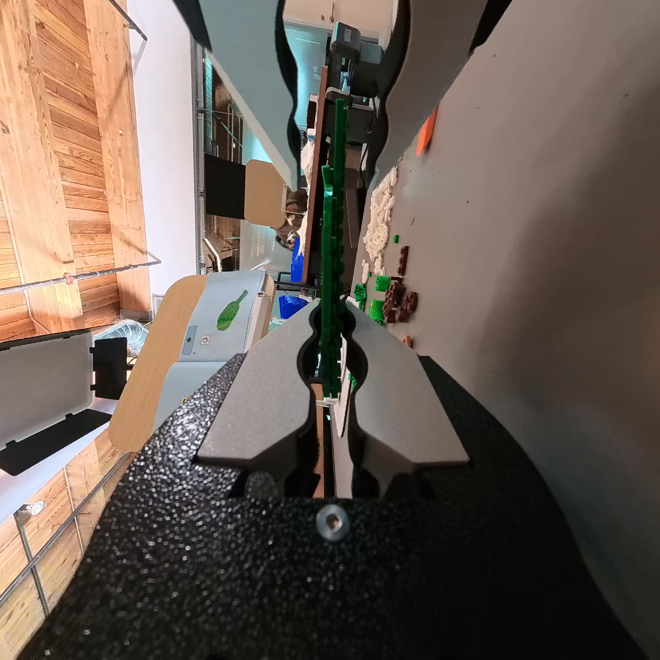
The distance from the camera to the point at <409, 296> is eight inches.
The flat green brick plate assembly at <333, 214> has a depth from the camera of four inches.
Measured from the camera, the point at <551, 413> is three inches away.
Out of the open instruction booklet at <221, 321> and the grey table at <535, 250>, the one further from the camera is the open instruction booklet.
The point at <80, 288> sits one hundred twenty-six inches from the camera.
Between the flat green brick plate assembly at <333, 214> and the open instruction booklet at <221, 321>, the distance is seventeen inches.
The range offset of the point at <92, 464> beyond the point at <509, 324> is one hundred twenty-eight inches.
